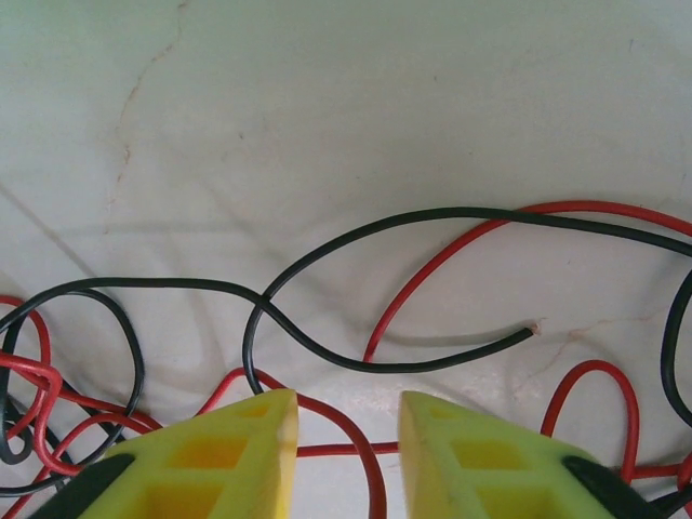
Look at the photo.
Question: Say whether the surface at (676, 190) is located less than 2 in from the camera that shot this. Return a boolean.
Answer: false

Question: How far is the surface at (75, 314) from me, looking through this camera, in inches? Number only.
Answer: 7

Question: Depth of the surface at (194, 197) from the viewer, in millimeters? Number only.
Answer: 148

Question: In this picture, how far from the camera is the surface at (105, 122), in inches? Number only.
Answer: 6

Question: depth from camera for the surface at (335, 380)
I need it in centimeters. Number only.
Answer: 15

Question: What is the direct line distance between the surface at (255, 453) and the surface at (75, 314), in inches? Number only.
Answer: 5

